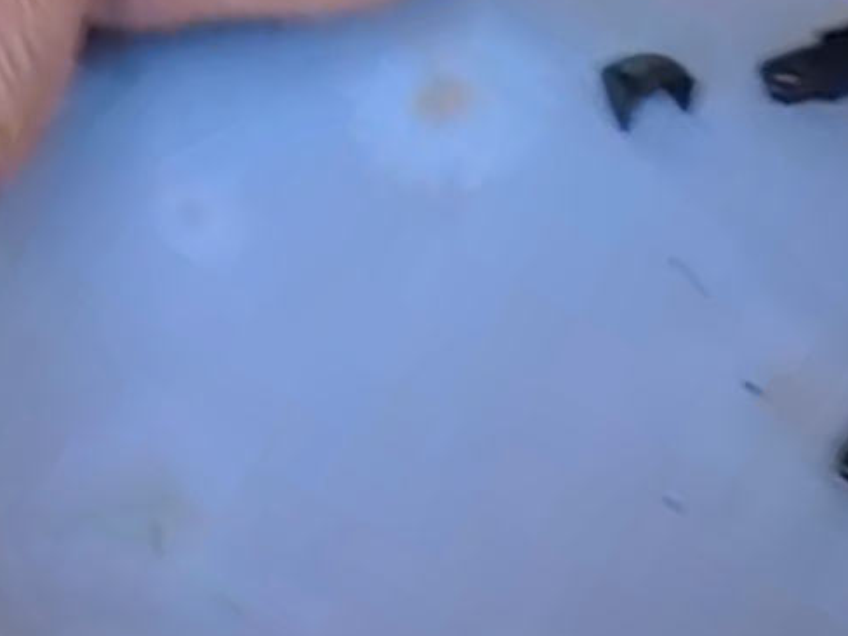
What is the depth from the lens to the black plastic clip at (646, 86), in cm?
33.6
